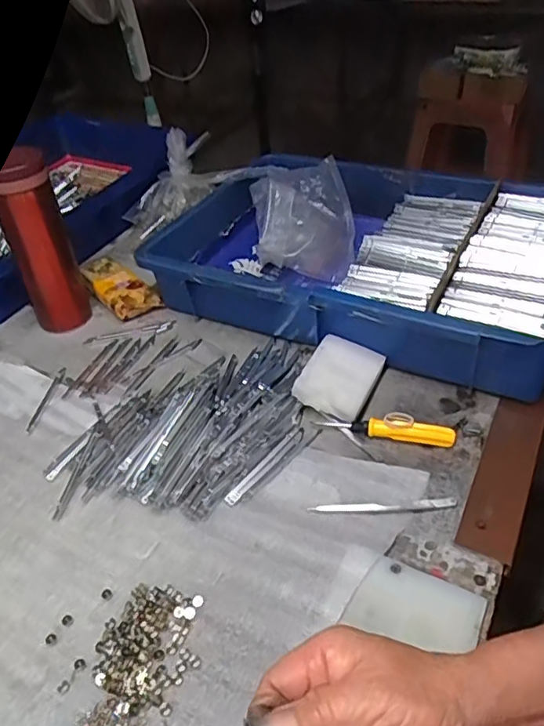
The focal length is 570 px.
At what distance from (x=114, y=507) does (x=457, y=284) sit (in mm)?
348

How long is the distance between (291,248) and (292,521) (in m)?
0.329

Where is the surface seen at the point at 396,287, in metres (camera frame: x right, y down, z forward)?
(0.121, -0.074, 0.557)

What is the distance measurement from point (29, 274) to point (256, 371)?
0.254 metres

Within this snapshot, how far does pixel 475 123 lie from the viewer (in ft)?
5.021

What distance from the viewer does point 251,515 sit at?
427mm

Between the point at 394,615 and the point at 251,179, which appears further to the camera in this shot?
the point at 251,179

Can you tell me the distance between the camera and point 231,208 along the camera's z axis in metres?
0.714

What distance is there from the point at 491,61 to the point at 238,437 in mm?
1337

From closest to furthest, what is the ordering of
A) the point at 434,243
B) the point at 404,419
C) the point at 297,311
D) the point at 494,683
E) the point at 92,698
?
the point at 494,683, the point at 92,698, the point at 404,419, the point at 297,311, the point at 434,243

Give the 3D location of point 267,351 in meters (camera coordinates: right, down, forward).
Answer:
(-0.004, -0.011, 0.570)

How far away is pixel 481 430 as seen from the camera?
1.541ft

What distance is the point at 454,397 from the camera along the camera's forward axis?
0.504 meters

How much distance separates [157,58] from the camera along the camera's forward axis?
205.0cm

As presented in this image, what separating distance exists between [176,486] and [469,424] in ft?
0.807

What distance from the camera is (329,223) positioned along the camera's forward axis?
2.121 ft

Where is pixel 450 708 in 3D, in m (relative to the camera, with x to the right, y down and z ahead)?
(0.080, 0.154, 0.255)

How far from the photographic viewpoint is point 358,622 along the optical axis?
359mm

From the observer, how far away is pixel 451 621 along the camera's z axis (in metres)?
0.352

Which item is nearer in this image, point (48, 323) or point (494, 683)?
point (494, 683)

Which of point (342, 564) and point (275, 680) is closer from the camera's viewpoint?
point (275, 680)

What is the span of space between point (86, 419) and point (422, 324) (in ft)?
1.001

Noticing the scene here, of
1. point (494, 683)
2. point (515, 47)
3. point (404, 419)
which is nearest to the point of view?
point (494, 683)
